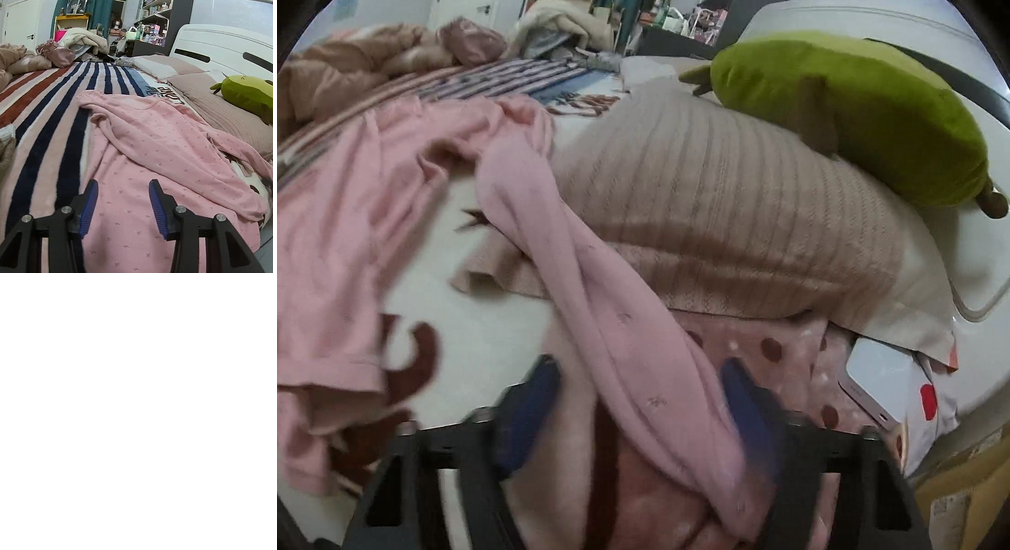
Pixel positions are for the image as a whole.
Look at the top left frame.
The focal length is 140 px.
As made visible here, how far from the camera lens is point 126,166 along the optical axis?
0.725ft

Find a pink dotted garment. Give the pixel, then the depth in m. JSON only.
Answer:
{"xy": [147, 152], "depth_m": 0.241}

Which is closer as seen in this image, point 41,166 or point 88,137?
point 41,166

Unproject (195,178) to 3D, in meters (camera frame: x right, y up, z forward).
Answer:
(0.101, -0.069, 0.216)

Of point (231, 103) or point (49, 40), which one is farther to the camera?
point (49, 40)

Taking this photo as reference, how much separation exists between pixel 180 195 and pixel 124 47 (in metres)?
1.81

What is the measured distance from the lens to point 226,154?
321 millimetres

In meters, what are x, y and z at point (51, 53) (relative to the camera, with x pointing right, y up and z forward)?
(-0.544, 0.573, 0.686)

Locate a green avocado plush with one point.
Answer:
[257,99]

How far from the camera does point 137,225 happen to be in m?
0.14

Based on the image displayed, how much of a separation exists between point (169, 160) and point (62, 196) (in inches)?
7.03

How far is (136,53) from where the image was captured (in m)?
1.31

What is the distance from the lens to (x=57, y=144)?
23.1 cm

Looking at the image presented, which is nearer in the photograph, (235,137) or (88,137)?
(88,137)

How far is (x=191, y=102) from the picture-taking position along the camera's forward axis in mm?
559

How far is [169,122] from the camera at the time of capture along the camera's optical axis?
0.39 meters

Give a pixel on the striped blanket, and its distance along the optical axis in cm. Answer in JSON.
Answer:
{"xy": [51, 120], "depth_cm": 29.1}

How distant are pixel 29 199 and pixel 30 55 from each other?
3.381 feet

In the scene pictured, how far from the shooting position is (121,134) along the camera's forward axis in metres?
0.26

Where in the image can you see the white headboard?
(239,49)

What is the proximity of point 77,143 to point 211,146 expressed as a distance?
28.0 centimetres
